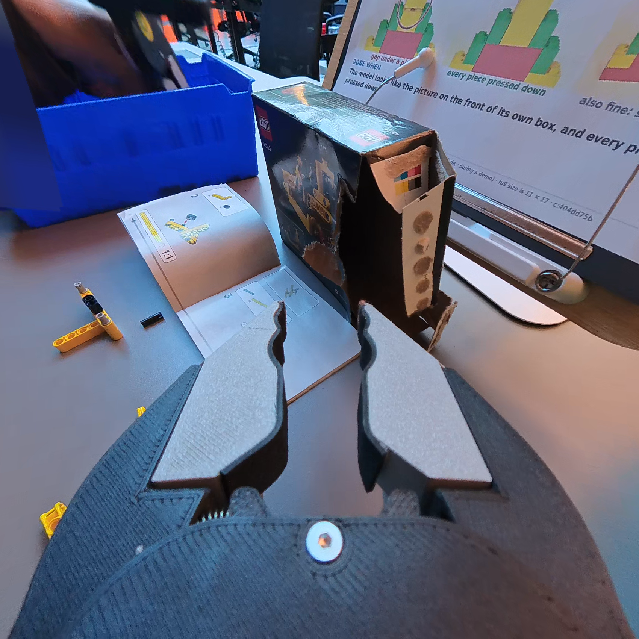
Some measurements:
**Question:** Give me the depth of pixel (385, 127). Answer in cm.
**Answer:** Approx. 16.1cm

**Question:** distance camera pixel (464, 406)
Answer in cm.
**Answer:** Approx. 7.8cm

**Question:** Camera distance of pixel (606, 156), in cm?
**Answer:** Approx. 15.3cm

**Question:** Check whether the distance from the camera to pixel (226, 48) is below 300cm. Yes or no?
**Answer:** No

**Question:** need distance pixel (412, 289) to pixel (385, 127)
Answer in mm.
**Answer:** Approx. 85mm

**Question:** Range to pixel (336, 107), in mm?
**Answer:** Approx. 190mm

